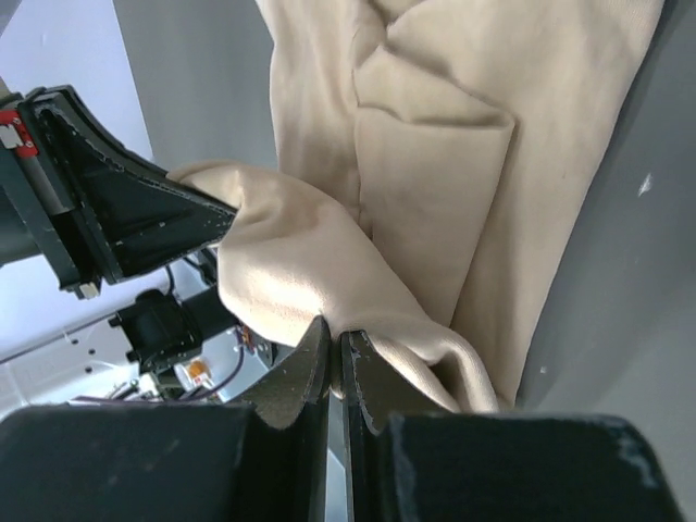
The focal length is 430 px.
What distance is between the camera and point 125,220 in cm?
23.6

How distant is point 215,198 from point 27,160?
0.092 metres

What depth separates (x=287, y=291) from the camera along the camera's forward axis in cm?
16.8

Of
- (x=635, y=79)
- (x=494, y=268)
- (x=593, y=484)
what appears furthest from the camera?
(x=494, y=268)

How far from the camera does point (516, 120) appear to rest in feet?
0.549

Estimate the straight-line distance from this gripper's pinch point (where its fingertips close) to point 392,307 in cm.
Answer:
2.1

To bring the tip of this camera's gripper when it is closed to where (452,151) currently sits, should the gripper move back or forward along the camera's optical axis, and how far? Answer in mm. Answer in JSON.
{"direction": "forward", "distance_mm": 36}

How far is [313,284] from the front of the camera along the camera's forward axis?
0.162 m

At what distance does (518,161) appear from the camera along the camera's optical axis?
17.3 cm

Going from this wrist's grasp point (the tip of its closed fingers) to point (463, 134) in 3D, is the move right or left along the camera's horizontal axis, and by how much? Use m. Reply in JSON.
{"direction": "right", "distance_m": 0.052}

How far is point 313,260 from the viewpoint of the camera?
6.91 inches

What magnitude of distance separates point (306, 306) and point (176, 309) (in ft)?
1.385

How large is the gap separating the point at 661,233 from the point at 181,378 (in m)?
1.067

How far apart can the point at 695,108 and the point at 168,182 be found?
0.237 metres

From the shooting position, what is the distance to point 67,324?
31.07 inches

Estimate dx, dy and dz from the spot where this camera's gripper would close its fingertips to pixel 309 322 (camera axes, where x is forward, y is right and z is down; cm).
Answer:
(1.1, -1.1, 0.1)

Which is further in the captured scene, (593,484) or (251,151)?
(251,151)

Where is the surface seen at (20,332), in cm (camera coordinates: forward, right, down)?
(73.9, -57.5, 11.8)

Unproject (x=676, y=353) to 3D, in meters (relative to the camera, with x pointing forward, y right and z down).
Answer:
(0.157, 0.123, 0.033)

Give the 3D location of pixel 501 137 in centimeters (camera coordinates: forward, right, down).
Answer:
(16.8, 6.1, -5.0)

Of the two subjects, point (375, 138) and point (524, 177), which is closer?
point (524, 177)

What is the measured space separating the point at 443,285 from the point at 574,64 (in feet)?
0.388

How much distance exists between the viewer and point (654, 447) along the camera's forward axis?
7.13 inches

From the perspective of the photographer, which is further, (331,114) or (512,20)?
(331,114)

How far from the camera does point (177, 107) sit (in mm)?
467

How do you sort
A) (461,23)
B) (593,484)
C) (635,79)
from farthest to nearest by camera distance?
(461,23) > (635,79) > (593,484)

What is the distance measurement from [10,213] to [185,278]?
19.96 inches
